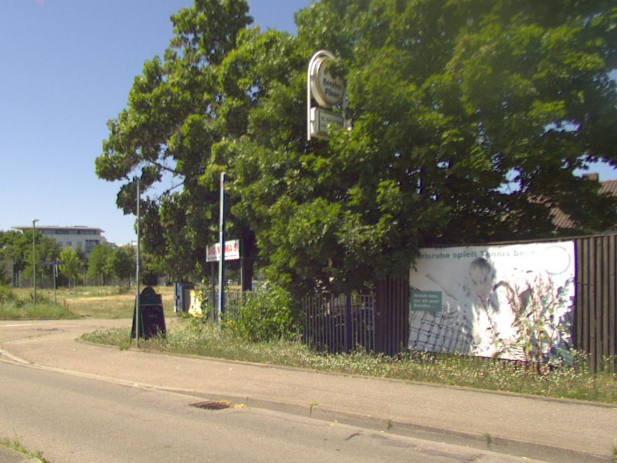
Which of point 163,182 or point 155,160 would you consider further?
point 163,182

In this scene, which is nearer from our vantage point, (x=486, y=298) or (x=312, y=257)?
(x=486, y=298)

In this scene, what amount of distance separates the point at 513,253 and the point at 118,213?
45.7 ft

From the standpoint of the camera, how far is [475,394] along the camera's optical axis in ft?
27.4

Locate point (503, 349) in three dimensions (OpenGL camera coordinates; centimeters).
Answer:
(269, -164, -932)

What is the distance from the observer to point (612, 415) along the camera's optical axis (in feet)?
24.2

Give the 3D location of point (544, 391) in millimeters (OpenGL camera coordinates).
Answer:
(2950, -1996, -8454)

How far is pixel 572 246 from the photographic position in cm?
940

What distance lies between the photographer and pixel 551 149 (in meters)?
10.5

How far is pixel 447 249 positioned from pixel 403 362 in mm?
1992

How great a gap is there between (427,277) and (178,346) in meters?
5.13

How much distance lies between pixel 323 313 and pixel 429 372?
13.8 ft

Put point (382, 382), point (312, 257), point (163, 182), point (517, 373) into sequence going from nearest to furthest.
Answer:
1. point (517, 373)
2. point (382, 382)
3. point (312, 257)
4. point (163, 182)

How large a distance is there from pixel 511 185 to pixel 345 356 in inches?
201

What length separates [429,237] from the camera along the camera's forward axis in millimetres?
10491

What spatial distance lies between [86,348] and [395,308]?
7.64 metres

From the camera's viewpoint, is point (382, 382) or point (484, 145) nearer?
point (382, 382)

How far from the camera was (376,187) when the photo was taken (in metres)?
10.5

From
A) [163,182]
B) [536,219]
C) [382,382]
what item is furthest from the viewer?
[163,182]

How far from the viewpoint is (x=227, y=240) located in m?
17.3

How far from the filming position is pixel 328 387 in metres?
9.06

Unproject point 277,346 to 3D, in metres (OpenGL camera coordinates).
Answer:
(-0.69, -2.46, -13.58)

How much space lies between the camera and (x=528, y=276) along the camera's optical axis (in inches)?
382
